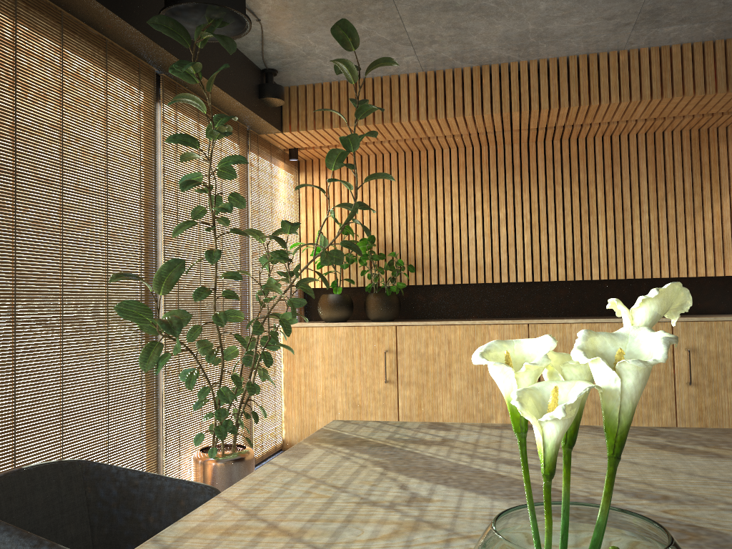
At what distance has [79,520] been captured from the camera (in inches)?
86.7

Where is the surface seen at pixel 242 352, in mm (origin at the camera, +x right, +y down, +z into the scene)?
(-1067, 671, 5486)

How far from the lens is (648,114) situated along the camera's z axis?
5564 millimetres

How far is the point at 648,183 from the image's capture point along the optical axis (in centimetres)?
622

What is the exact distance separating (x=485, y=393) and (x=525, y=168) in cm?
233

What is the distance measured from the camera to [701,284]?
624 cm

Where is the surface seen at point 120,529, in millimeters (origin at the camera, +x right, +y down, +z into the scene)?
(-859, 891, 2217)

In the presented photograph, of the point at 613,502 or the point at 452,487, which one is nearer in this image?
the point at 613,502

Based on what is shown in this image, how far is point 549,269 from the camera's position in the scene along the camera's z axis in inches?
259

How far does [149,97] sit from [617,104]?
12.1 ft

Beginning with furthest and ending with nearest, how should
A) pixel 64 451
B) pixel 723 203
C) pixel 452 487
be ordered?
pixel 723 203
pixel 64 451
pixel 452 487

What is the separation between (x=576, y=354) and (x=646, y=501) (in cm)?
109

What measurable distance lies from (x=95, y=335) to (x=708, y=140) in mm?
5849

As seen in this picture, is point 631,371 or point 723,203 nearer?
point 631,371

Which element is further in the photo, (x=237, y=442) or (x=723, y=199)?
(x=723, y=199)

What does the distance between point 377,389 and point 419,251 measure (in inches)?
60.3

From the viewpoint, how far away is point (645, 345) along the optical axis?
775mm

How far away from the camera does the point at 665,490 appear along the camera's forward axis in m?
1.73

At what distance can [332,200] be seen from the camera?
695cm

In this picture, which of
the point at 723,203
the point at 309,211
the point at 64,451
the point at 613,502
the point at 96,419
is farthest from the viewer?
the point at 309,211

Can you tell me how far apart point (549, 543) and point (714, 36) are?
5419 mm

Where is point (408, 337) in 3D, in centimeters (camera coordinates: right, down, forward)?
(41, 60, 609)

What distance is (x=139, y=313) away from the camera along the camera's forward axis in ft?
12.3
